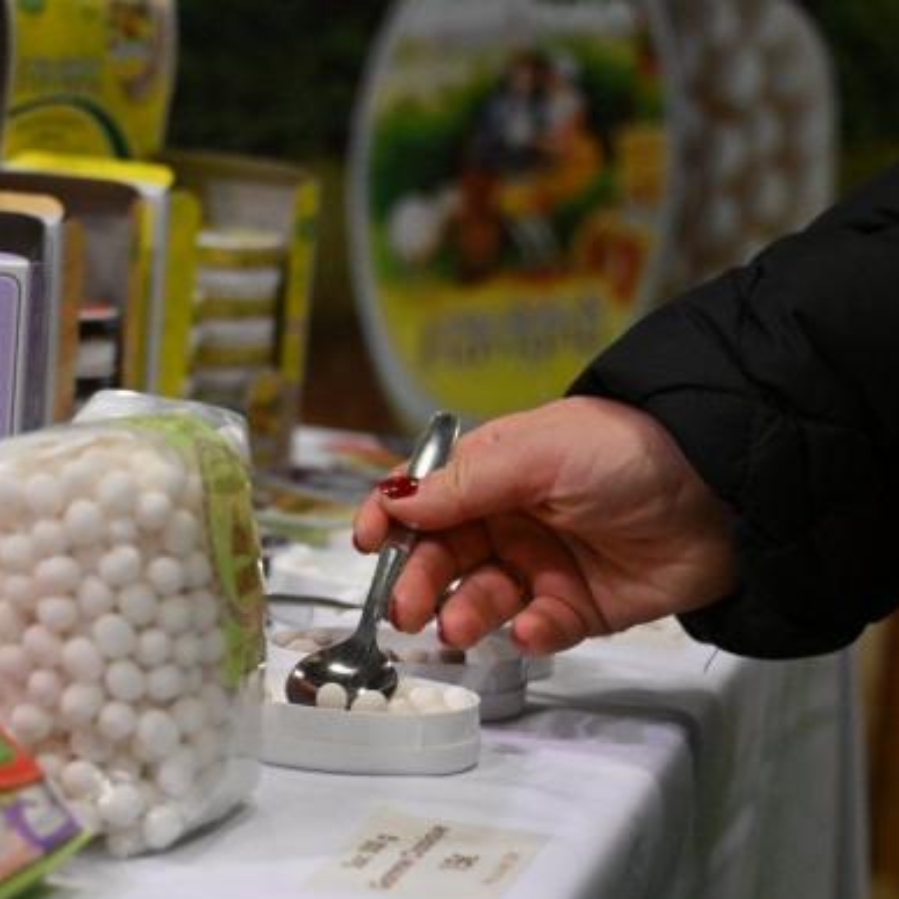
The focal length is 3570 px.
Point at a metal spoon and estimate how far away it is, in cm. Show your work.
Pixel: (391, 561)
Opposite edges: (312, 702), (451, 414)
Size in the image = √((451 − 312)² + (702 − 414)²) = 320 px
Actual size ≈ 10.6 cm
Distance from the camera = focal length × actual size ÷ size in the image = 3570 × 10.6 ÷ 320 = 118.3 cm
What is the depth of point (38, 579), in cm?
102.8
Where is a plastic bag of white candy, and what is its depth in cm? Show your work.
Pixel: (126, 612)
Opposite edges: (98, 398), (154, 849)
Size in the image = √((154 − 98)² + (849 − 398)²) = 454 px
Actual size ≈ 13.2 cm
Distance from the camera = focal length × actual size ÷ size in the image = 3570 × 13.2 ÷ 454 = 103.8 cm
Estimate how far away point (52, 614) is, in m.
1.027
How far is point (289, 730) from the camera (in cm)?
115.4
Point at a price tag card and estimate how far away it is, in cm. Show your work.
Pixel: (430, 860)
Opposite edges: (310, 879), (535, 856)
Size in the image = √((535 − 310)² + (879 − 856)²) = 226 px
Actual size ≈ 6.7 cm
Distance from the camera = focal length × actual size ÷ size in the image = 3570 × 6.7 ÷ 226 = 105.8 cm
